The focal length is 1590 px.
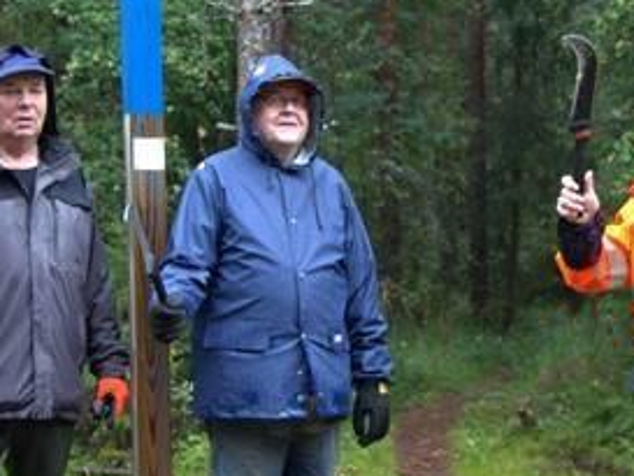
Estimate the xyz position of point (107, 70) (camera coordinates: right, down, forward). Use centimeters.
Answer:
(-211, -169, 1636)

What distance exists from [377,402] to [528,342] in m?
20.8

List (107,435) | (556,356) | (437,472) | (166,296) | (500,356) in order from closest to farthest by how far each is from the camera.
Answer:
1. (166,296)
2. (107,435)
3. (437,472)
4. (556,356)
5. (500,356)

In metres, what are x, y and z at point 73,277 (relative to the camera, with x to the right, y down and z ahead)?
(-0.82, 0.13, 5.39)

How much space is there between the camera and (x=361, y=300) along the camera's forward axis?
5.62m

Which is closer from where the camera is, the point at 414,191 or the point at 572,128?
the point at 572,128

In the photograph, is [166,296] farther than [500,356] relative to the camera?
No

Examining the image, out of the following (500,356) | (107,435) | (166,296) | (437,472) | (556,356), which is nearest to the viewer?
(166,296)

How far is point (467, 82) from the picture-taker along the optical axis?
1226 inches

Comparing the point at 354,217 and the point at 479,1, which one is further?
the point at 479,1

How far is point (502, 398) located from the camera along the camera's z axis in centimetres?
2082

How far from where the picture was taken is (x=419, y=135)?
26.5 metres

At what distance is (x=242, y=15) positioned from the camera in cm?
1069

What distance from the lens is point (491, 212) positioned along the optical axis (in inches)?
1279

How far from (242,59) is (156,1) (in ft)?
16.7

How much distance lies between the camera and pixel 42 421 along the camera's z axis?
5.22 meters

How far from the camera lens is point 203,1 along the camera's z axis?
16.9 metres

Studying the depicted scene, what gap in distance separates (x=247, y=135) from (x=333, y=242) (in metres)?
0.48

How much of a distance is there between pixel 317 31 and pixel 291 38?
2.64m

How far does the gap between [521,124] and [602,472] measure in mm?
15263

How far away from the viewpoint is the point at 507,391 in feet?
70.7

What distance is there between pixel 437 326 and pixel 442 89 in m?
4.58

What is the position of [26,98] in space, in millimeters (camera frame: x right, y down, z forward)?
(-959, -460, 5366)
